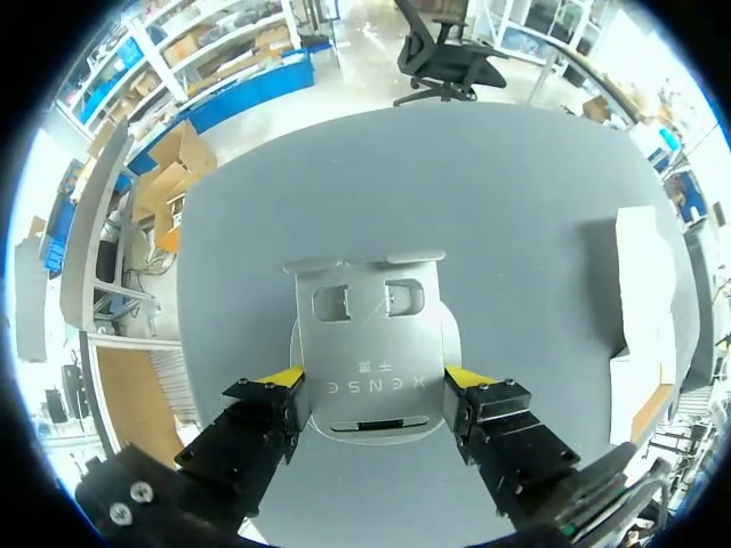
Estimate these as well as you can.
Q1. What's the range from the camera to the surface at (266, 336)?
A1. 22.5 cm

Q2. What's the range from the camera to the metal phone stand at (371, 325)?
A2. 10.1 cm

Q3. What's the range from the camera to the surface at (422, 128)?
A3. 27.9 cm

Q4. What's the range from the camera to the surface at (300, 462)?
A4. 19.2 cm

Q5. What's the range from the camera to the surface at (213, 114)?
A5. 125.6 cm

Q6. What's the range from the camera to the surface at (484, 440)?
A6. 5.5 cm

